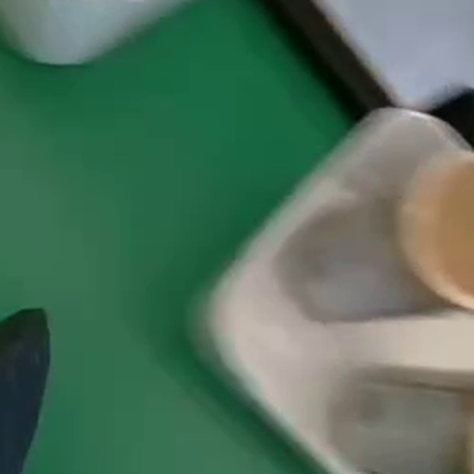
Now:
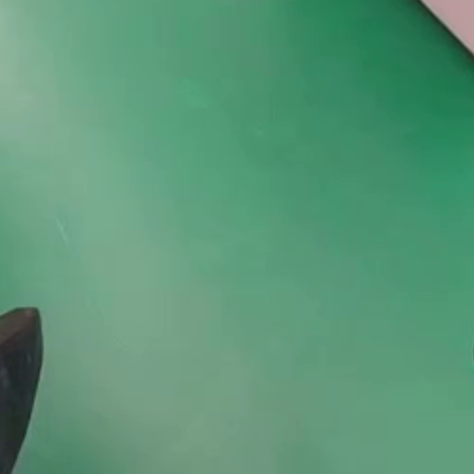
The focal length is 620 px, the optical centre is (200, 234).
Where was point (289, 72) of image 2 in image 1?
out of view
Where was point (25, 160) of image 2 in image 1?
out of view
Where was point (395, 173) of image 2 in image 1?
out of view
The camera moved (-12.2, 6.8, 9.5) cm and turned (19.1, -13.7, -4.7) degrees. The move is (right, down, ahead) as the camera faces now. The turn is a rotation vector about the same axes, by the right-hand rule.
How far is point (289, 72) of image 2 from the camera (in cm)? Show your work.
In image 1: out of view, so can't triangulate
Depth ≈ 23.1 cm
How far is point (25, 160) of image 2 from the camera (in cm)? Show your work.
In image 1: out of view, so can't triangulate
Depth ≈ 20.3 cm
